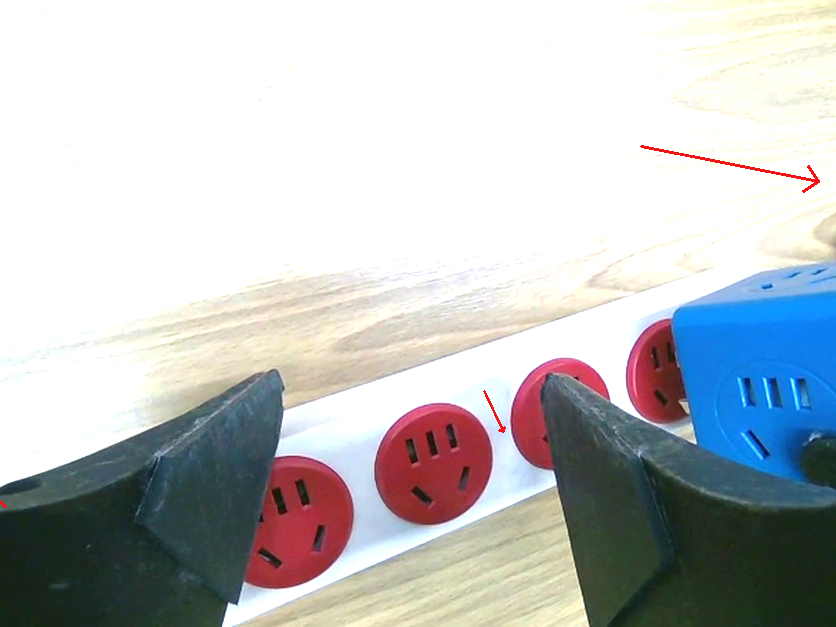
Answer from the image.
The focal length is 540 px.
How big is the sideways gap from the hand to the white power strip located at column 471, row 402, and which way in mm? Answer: right by 17 mm
